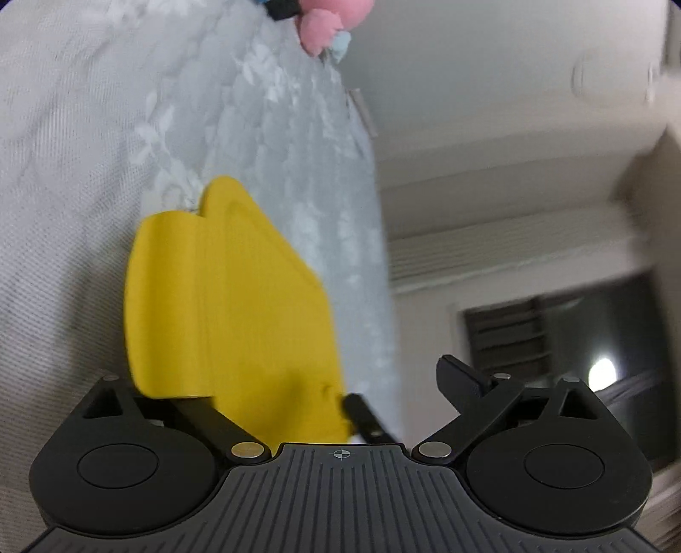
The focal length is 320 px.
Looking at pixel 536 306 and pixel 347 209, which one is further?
pixel 536 306

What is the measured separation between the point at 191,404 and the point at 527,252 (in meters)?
2.041

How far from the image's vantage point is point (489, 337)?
1817 millimetres

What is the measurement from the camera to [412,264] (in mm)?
1926

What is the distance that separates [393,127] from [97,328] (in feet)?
4.709

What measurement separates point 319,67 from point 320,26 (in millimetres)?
167

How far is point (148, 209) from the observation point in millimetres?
189

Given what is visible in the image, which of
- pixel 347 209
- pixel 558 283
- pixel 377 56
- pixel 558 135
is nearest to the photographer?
pixel 347 209

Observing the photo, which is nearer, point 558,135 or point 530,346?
point 558,135

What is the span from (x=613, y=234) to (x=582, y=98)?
1023 millimetres

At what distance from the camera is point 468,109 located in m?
1.203

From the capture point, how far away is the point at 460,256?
6.070ft

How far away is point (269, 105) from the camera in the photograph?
0.405 metres

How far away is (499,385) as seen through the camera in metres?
0.088

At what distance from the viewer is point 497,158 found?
56.41 inches

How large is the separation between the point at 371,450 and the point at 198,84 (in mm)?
332

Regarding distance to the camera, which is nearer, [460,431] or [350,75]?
[460,431]

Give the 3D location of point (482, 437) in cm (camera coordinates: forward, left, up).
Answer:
(6.7, -3.5, -3.9)

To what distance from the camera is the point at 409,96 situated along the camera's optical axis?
1.163m

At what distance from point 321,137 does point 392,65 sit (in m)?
0.701

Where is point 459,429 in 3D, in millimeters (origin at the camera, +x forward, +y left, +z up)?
(68, -29, -37)

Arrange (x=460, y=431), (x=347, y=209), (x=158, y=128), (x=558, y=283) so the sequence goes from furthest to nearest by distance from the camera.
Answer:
(x=558, y=283)
(x=347, y=209)
(x=158, y=128)
(x=460, y=431)

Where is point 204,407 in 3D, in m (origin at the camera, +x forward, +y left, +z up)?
(0.080, 0.039, -0.036)
